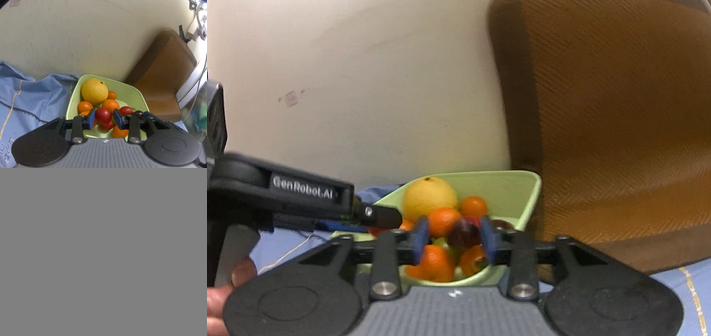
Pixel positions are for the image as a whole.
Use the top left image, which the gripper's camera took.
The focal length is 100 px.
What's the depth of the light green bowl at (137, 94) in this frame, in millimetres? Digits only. 261
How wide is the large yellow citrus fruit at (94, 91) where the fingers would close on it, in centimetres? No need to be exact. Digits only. 6
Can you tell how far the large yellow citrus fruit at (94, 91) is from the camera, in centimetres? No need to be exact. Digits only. 20
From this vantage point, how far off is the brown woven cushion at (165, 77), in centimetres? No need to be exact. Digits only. 30
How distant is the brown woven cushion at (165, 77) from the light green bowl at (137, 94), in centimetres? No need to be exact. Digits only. 14
